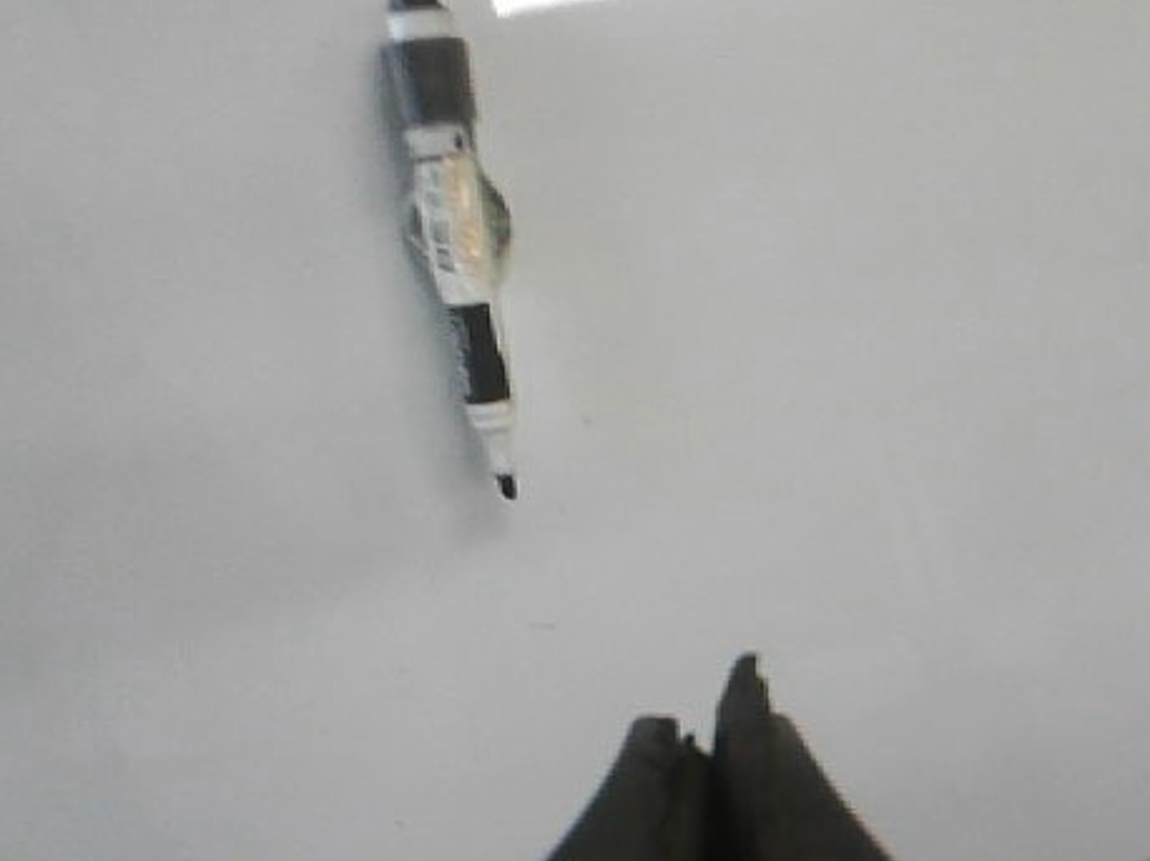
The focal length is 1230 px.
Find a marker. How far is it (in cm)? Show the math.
Pixel: (455, 217)
Edge pixels: (412, 248), (509, 237)
Size in pixels = sqrt((509 - 412)**2 + (248 - 237)**2) = 98 px
True size ~ 2.8 cm
Depth = focal length * true size / size in pixels = 1230 * 2.8 / 98 = 35.1 cm
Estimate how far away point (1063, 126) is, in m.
0.387
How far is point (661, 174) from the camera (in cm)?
36.7
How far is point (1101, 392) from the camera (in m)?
0.420
